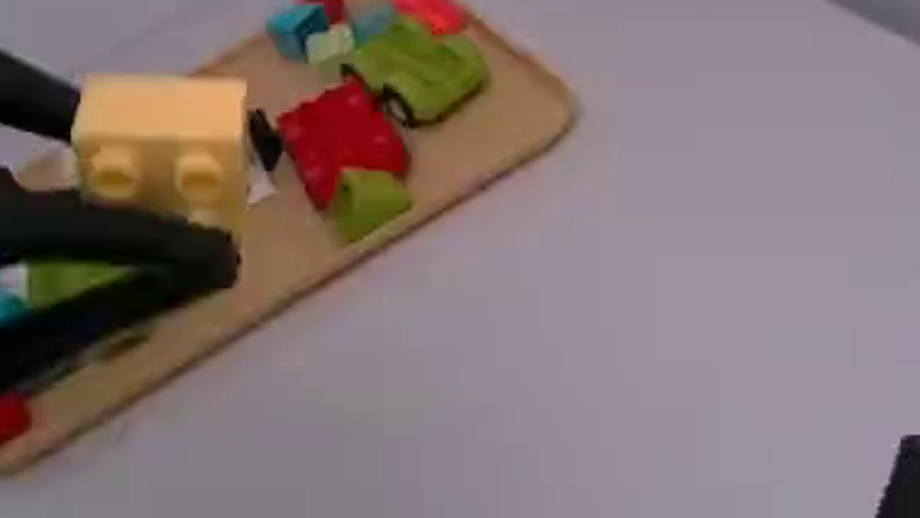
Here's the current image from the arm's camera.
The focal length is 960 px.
the small yellow plastic block @ (x=159, y=138) ahead of fingertips along the approach axis: 9.7cm.
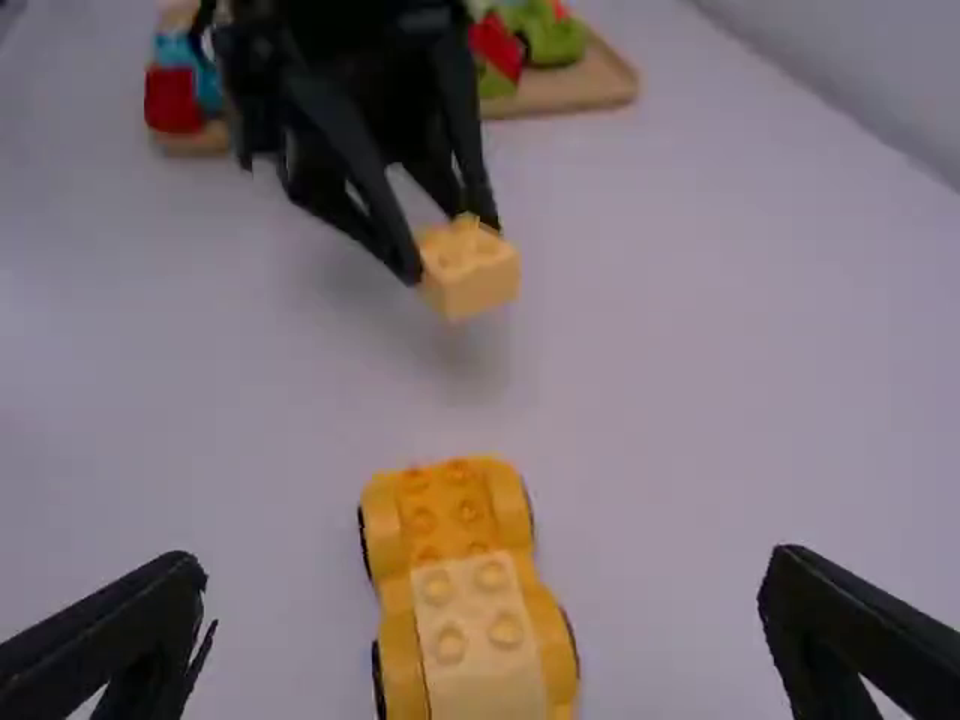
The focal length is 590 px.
the block @ (x=471, y=266) ahead of fingertips along the approach axis: 12.8cm.
